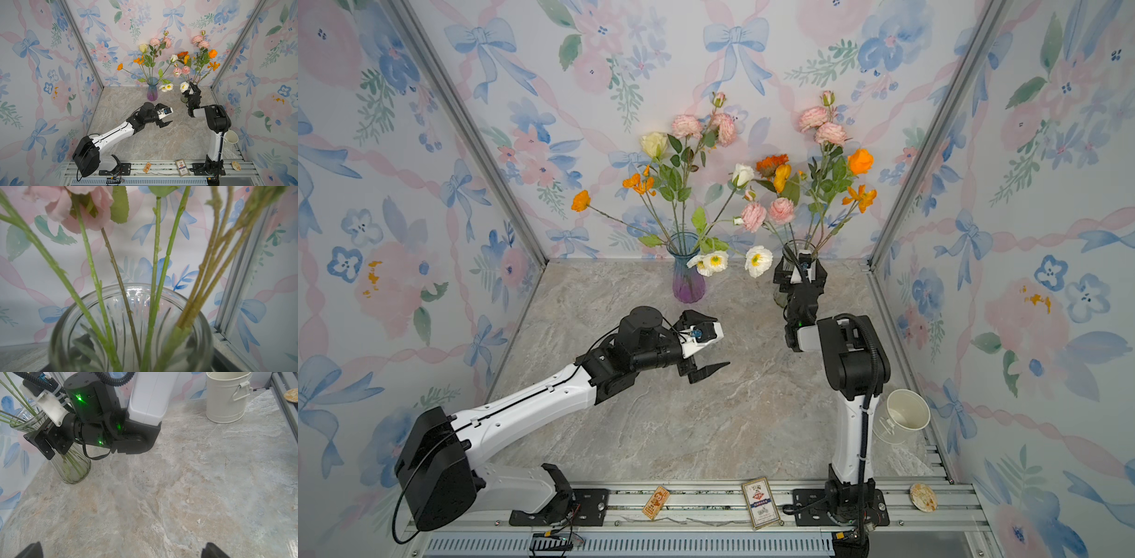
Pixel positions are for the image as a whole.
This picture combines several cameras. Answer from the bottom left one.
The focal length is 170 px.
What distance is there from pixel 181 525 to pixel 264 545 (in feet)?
0.413

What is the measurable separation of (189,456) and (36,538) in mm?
429

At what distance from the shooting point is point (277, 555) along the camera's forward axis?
29.5cm

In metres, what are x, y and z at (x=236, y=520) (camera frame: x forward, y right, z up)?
(0.333, 0.151, -0.091)

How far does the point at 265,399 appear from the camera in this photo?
492mm

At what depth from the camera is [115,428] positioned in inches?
10.56

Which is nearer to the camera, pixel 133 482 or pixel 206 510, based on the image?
pixel 206 510

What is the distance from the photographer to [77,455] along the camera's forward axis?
17.60 inches

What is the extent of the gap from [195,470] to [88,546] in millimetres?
286

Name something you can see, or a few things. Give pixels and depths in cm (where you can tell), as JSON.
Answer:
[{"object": "clear ribbed glass vase", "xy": [71, 468]}, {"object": "white bucket", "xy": [228, 390], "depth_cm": 40.6}]

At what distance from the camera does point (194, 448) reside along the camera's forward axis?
0.449 m

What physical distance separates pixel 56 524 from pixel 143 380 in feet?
1.263

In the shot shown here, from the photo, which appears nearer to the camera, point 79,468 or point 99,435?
point 99,435

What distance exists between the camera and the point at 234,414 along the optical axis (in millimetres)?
455

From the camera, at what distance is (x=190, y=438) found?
47.1 cm

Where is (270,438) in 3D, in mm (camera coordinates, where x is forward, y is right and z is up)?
(419, 263, 56)

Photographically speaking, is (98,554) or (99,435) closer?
(99,435)

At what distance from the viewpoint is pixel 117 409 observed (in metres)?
0.265
